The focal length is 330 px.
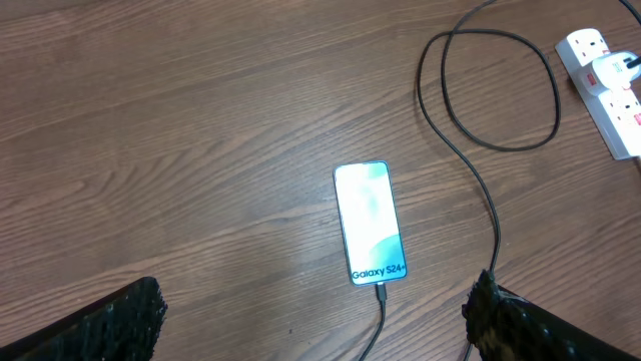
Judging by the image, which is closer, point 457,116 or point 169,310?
point 169,310

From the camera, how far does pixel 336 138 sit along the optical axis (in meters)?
0.460

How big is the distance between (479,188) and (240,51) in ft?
1.302

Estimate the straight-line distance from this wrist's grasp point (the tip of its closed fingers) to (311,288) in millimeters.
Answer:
341

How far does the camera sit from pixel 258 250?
42.3 cm

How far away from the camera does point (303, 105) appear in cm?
46.5

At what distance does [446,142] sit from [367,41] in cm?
19.3

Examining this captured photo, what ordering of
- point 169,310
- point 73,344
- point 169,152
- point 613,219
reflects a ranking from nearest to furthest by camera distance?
1. point 73,344
2. point 169,310
3. point 169,152
4. point 613,219

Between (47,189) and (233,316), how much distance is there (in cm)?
29.1

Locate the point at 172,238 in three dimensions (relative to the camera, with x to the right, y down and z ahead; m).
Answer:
(-0.191, 0.073, 0.416)

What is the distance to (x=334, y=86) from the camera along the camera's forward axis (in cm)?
47.4

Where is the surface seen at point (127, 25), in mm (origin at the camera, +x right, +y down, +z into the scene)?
(-280, -225, 466)

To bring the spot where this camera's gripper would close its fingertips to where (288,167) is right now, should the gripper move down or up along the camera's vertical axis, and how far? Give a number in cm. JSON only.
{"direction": "up", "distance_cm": 5.2}

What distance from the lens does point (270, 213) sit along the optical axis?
1.420 feet

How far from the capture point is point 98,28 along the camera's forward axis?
18.18 inches

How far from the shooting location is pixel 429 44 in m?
0.499

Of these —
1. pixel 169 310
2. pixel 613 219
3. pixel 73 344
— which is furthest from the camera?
pixel 613 219

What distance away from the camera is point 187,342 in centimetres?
39.6

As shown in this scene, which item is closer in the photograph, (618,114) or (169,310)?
(169,310)

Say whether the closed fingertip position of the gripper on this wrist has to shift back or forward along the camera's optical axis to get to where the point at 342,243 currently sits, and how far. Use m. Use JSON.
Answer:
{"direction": "forward", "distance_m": 0.338}

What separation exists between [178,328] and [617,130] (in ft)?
2.184

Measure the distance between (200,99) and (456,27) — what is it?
0.405 metres

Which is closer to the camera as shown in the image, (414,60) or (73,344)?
(73,344)

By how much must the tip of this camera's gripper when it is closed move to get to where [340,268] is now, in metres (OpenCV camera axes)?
(0.025, 0.080, 0.332)

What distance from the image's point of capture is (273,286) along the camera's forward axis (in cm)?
41.6

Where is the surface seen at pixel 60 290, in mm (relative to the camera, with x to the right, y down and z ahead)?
(-319, 134, 394)

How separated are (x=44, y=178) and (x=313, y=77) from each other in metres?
0.382
